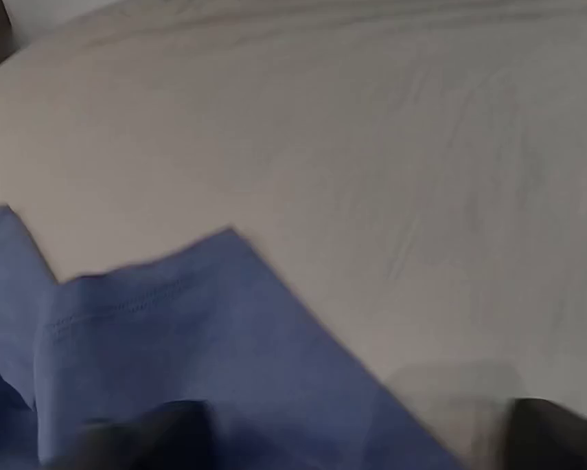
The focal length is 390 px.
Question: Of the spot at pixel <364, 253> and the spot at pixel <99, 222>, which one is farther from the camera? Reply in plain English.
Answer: I'd go with the spot at pixel <99, 222>.

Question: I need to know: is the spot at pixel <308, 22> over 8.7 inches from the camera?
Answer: Yes.

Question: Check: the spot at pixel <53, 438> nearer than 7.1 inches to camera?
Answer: Yes.

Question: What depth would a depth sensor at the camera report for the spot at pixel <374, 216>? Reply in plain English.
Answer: Around 6.4 inches.

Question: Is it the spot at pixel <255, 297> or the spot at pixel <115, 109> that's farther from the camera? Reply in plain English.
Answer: The spot at pixel <115, 109> is farther.

